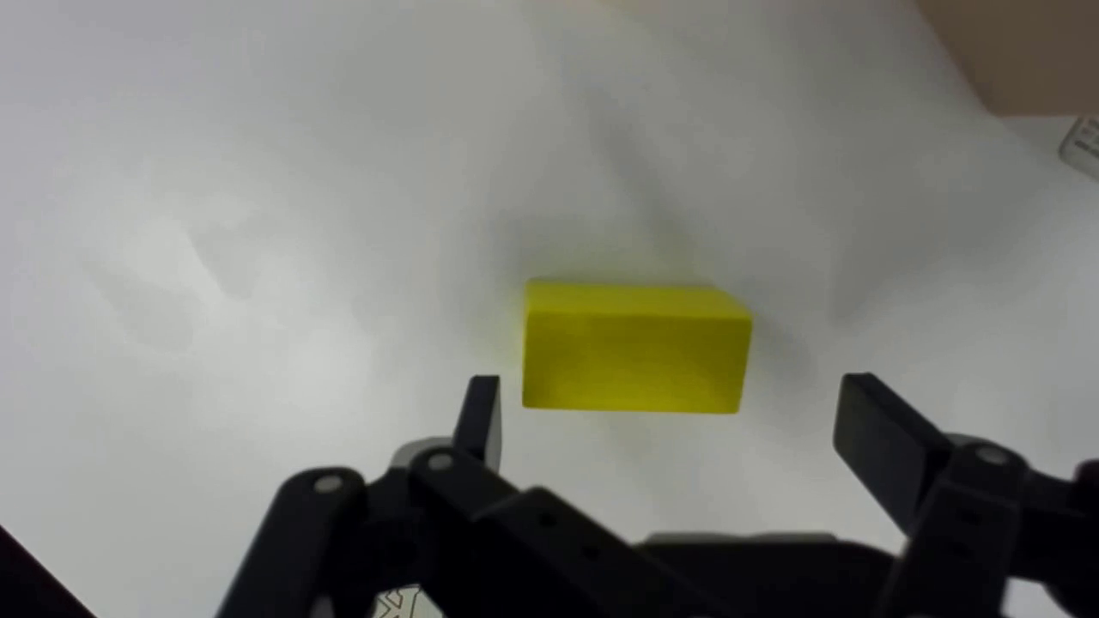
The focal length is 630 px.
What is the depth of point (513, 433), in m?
0.201
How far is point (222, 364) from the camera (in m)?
0.189
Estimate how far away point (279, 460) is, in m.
0.199
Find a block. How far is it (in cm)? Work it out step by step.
Pixel: (633, 360)
Edge pixels: (523, 344), (748, 352)
Size in pixels = sqrt((748 - 523)^2 + (352 - 344)^2) = 225 px
Real size ≈ 5.9 cm
Depth = focal length * real size / size in pixels = 630 * 5.9 / 225 = 16.5 cm
